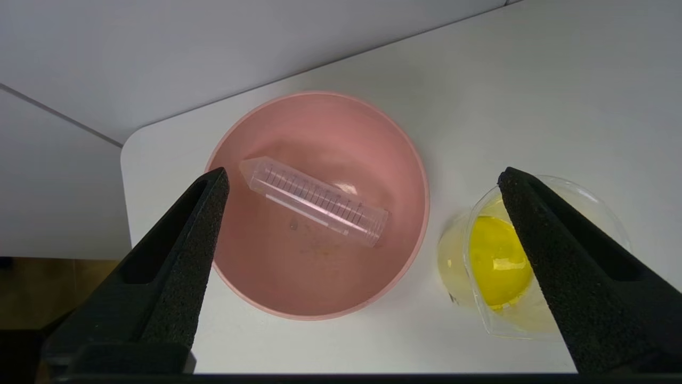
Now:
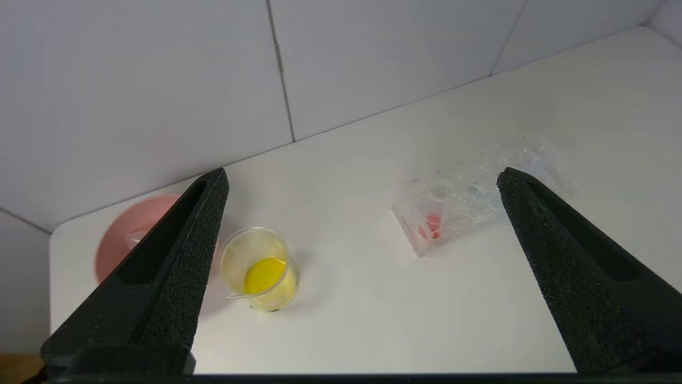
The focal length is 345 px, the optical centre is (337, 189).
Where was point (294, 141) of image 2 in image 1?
[505, 4]
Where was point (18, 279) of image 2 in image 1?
[91, 199]
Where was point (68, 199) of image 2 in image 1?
[141, 93]
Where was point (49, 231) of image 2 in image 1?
[118, 143]
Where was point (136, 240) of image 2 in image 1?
[258, 171]
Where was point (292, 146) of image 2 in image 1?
[500, 13]
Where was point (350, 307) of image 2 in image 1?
hidden
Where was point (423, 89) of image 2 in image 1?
out of view
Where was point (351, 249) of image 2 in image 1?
[627, 212]
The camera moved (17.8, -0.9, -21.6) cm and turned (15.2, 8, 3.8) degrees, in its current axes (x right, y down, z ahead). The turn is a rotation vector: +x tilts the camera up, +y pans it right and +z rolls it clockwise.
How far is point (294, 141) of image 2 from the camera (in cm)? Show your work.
Same point in image 1: (505, 4)
Lens distortion: small
Corrected for the turn = (505, 4) rotated by (-15.2, -8, -3.8) degrees = (428, 108)
Disparity in x = 428 - 294 = 134 px
Pixels from centre = 428 - 337 = 91 px
Depth = (focal length · move right - pixels from centre · move ahead) / disparity = (345 · 17.8 - 91 · (-21.6)) / 134 = (6141 - (-1965.6)) / 134 = 8106.6 / 134 = 60.5 cm
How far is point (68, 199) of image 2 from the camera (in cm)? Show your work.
Same point in image 1: (141, 93)
Lens distortion: small
Corrected for the turn = (141, 93) rotated by (-15.2, -8, -3.8) degrees = (76, 198)
Disparity in x = 76 - 68 = 8 px, too small to triangulate
Depth by eye ≈ 48.3 cm
